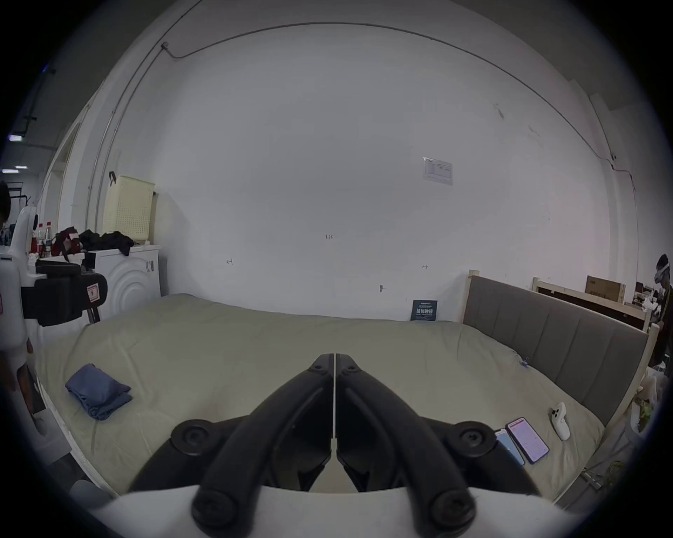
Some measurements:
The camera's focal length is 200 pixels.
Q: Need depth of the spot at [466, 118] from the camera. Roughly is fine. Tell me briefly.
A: Somewhere near 1.01 m.
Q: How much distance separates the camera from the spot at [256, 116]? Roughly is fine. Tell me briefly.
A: 1.06 m from the camera.
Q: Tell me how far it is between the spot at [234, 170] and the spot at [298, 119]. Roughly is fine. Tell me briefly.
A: They're about 0.54 m apart.
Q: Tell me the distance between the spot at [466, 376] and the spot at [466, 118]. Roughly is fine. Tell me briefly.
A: 1.69 m
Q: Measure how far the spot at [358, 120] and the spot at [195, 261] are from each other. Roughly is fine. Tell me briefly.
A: About 1.47 m apart.
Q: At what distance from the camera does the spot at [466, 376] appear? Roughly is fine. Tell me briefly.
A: It's roughly 0.54 m from the lens.
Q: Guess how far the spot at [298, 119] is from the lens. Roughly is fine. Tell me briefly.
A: Roughly 1.07 m from the viewpoint.
